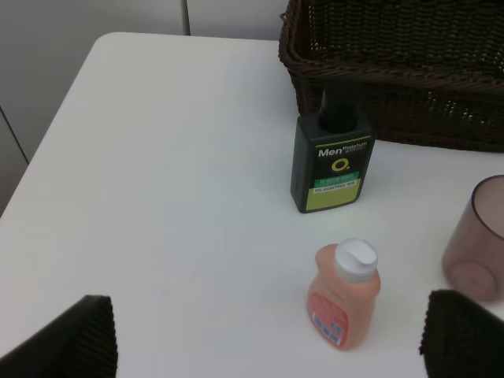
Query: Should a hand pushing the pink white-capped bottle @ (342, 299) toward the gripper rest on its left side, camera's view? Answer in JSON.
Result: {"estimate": "no"}
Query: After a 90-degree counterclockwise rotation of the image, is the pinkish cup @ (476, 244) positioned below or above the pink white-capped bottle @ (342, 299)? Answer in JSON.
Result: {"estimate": "above"}
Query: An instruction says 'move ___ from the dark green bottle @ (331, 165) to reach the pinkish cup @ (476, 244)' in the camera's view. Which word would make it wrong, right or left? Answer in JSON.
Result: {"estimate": "left"}
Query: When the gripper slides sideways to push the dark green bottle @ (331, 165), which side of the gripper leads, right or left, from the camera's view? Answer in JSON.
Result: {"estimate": "right"}
